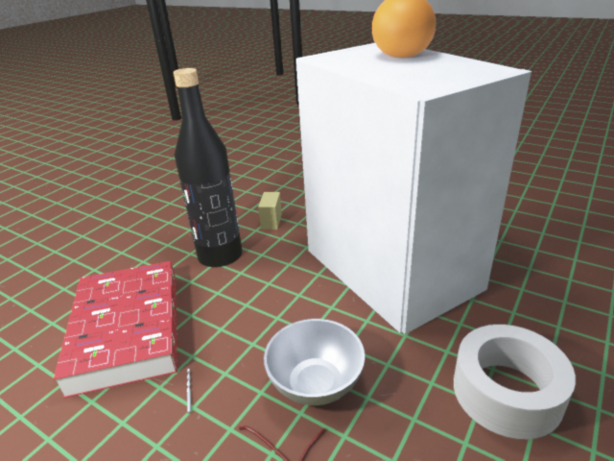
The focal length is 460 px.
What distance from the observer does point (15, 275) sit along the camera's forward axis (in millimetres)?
763

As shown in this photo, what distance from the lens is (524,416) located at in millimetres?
455

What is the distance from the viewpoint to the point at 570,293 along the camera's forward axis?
0.654 meters

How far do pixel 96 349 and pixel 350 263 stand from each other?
1.144ft

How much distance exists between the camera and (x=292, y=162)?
1076 millimetres

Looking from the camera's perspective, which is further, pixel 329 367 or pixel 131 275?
pixel 131 275

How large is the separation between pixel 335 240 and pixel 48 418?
0.420 meters

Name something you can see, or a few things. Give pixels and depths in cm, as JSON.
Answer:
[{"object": "bottle", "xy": [205, 179], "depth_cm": 66.6}, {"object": "bowl", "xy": [314, 361], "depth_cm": 57.0}, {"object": "book", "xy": [120, 330], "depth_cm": 59.1}]

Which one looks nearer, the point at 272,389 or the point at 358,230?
the point at 272,389

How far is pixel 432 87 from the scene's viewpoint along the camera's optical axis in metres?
0.474

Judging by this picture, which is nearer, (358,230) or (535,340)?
(535,340)

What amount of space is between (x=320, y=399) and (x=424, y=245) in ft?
0.685

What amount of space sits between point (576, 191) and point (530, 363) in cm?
50.3

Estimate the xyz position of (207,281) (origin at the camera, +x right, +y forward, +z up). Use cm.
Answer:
(-15.4, 72.0, -8.0)

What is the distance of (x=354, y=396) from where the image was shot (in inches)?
20.85

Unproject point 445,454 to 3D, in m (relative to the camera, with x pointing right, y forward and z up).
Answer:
(0.140, 0.465, -0.226)

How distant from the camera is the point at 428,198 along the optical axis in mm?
506

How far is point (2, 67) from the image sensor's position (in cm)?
212.6
